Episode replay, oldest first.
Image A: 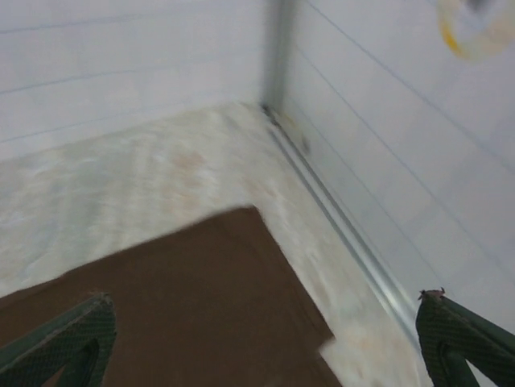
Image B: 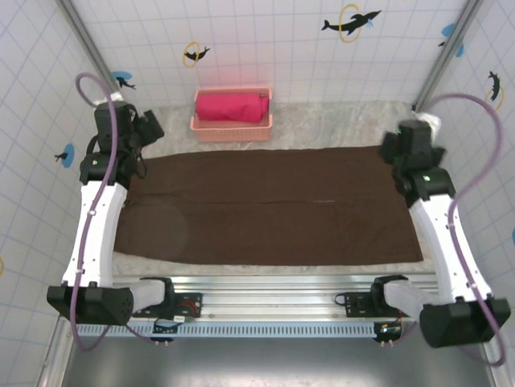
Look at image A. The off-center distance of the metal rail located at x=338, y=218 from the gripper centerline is 123 mm right.
